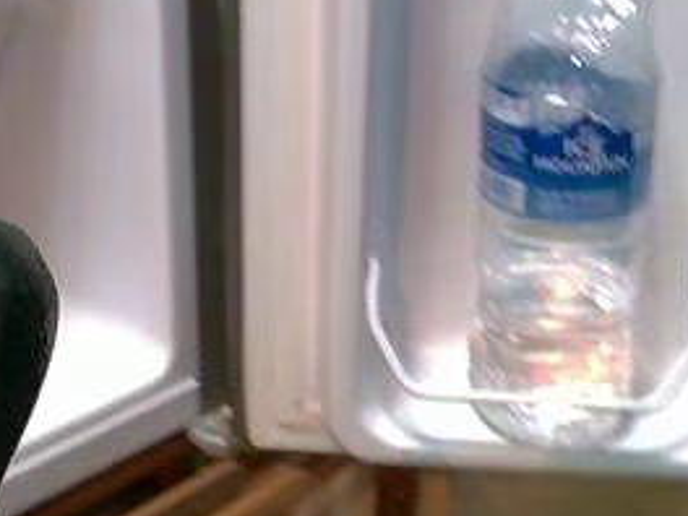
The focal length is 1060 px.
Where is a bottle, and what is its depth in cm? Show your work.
Pixel: (572, 76)
Edge pixels: (481, 151), (650, 160)
Size in pixels = √((650 - 481)² + (160 - 151)²) = 169 px
Physical size ≈ 5.8 cm
Depth = focal length × physical size / size in pixels = 1060 × 5.8 / 169 = 36.4 cm
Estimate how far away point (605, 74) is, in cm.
34.9
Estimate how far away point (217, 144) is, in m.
0.476
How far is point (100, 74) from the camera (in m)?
0.503
